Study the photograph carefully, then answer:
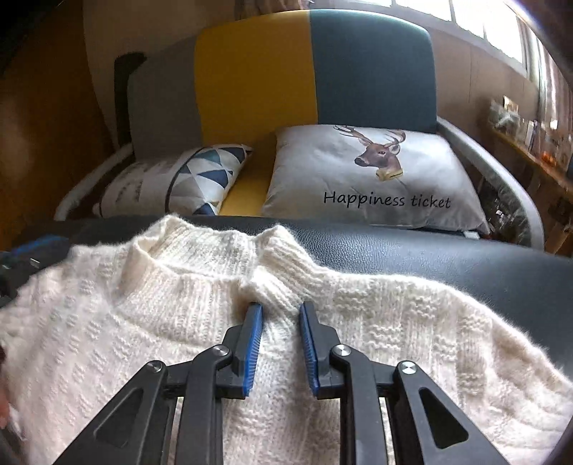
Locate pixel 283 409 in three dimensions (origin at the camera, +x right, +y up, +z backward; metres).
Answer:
(0.001, -0.077, -0.088)

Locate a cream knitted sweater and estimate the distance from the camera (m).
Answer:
(143, 322), 0.122 m

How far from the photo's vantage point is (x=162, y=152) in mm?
701

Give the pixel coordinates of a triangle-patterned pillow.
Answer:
(201, 175)

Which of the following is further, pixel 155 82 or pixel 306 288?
pixel 155 82

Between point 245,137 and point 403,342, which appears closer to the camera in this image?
point 403,342

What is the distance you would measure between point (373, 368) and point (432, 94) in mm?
735

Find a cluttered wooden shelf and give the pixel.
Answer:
(537, 150)

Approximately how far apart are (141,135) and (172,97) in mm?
223

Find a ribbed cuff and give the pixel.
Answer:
[283,272]

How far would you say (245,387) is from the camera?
0.066m

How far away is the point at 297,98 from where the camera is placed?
515 millimetres

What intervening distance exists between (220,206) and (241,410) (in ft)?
1.550

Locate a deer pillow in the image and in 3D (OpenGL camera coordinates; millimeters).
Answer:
(376,179), at (189, 144, -395)

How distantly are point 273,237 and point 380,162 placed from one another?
370mm

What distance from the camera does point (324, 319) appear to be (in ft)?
0.386

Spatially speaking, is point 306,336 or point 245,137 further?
point 245,137

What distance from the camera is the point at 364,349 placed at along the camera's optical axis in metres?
0.103

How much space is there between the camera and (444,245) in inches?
6.10

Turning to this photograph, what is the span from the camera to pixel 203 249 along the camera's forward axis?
162 mm

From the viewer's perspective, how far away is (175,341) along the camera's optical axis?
0.114 meters

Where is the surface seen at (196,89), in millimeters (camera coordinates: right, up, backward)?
(-272, 521, -534)
